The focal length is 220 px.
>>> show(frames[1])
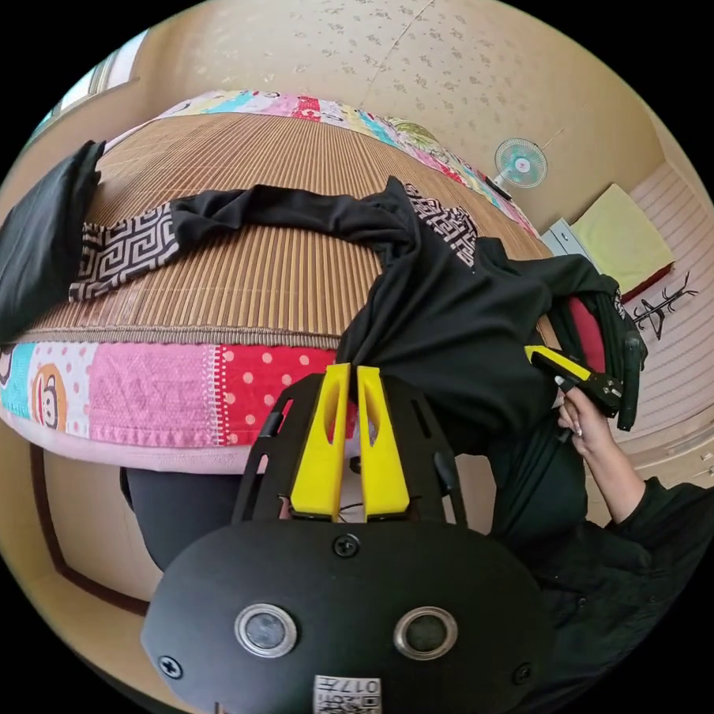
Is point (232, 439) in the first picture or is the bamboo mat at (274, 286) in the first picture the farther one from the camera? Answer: the bamboo mat at (274, 286) in the first picture
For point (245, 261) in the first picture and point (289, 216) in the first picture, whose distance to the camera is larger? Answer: point (289, 216) in the first picture
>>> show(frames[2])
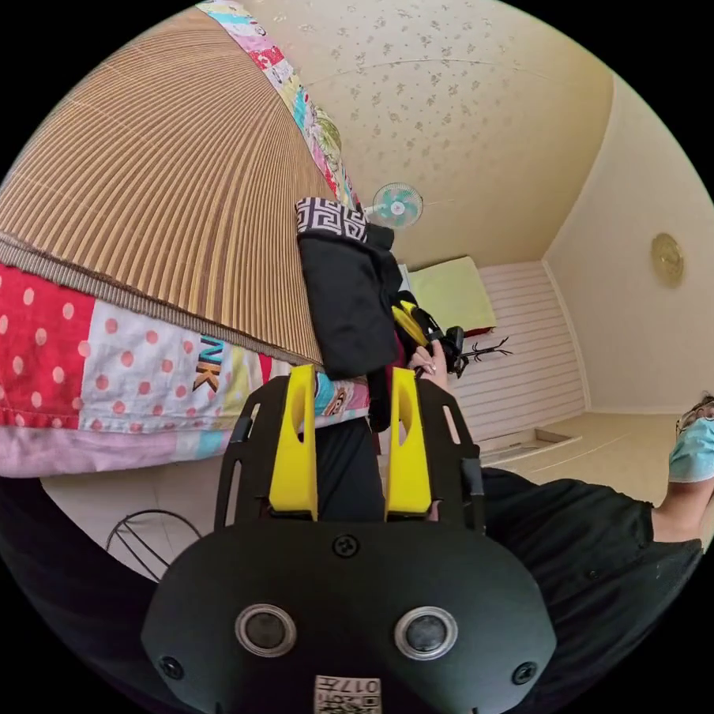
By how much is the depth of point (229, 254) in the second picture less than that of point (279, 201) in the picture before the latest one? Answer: 4.6 cm
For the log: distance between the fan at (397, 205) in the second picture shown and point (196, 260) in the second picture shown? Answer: 217.6 cm
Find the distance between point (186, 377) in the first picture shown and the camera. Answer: 18.5 cm
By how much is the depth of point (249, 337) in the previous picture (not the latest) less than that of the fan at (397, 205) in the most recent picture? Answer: 161.0 cm
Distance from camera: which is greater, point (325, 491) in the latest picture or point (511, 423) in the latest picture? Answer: point (511, 423) in the latest picture
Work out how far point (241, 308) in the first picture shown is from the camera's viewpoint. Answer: 22.8 cm
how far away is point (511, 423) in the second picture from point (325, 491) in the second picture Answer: 334.9 cm
